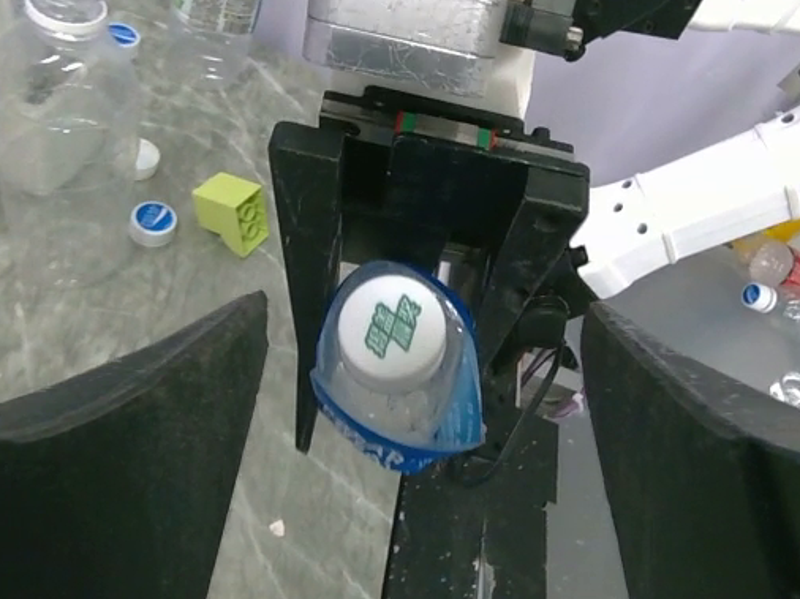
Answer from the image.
the yellow-green block breadth	6.3 centimeters
the yellow-green block depth value	43.5 centimeters
